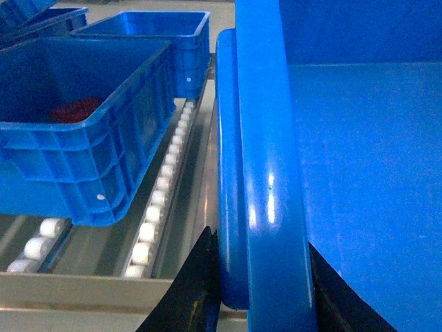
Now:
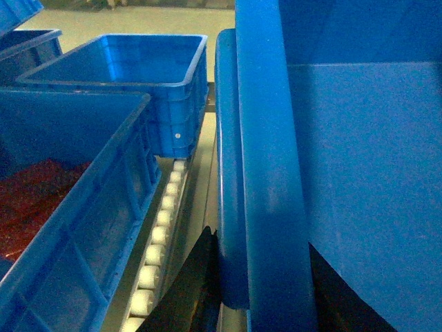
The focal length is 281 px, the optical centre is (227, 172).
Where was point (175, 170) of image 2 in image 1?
[185, 109]
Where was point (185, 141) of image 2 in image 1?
[194, 84]
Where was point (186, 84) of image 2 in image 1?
[196, 36]
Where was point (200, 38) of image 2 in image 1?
[204, 13]
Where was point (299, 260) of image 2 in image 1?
on the gripper
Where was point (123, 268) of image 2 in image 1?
[153, 152]
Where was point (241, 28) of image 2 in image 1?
moved
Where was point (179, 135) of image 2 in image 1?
[189, 79]
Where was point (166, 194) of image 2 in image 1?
[180, 120]
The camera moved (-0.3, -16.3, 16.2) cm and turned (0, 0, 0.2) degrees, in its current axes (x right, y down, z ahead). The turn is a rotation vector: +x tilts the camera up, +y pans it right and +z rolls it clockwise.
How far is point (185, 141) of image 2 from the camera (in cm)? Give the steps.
Match in image 1: (194, 84)
Lens distortion: small
With the camera's turn undone = (194, 84) rotated by (0, 0, -0.2) degrees = (194, 84)
Parallax in y = 84 - 141 = -57 px
Pixels from centre = 84 - 172 = -88 px
Depth = (focal length · move down - pixels from centre · move ahead) / parallax = (281 · (-16.3) - (-88) · 16.2) / (-57) = (-4580.3 - (-1425.6)) / (-57) = -3154.7 / (-57) = 55.3 cm
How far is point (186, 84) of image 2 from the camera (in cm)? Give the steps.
Match in image 1: (196, 36)
Lens distortion: small
With the camera's turn undone = (196, 36) rotated by (0, 0, -0.2) degrees = (196, 36)
Parallax in y = 36 - 84 = -48 px
Pixels from centre = 36 - 172 = -136 px
Depth = (focal length · move down - pixels from centre · move ahead) / parallax = (281 · (-16.3) - (-136) · 16.2) / (-48) = (-4580.3 - (-2203.2)) / (-48) = -2377.1 / (-48) = 49.5 cm
